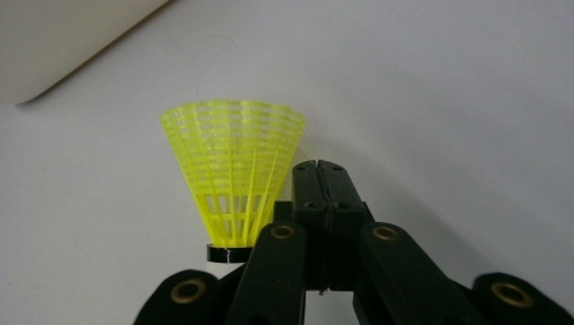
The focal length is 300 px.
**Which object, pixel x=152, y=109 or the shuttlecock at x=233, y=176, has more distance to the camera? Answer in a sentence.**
Of the pair pixel x=152, y=109 and the shuttlecock at x=233, y=176, the one farther out is pixel x=152, y=109.

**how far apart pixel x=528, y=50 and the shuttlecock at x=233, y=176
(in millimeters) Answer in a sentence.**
The distance of pixel x=528, y=50 from the shuttlecock at x=233, y=176 is about 161 millimeters.

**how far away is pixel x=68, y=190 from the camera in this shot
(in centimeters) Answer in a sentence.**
The distance between the lens and pixel x=68, y=190 is 18.9 centimeters.

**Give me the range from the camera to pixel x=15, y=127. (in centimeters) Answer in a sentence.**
In camera coordinates, pixel x=15, y=127 has a depth of 22.8 centimeters.

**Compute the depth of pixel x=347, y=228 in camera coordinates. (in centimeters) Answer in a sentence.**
From the lens, pixel x=347, y=228 is about 7.6 centimeters away.

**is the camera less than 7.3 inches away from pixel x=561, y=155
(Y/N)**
Y.

